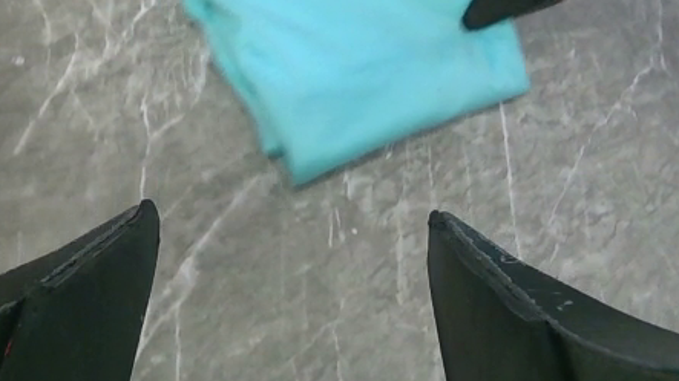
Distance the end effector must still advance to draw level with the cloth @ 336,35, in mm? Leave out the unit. 282
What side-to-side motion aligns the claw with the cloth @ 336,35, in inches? 0.7 to the right
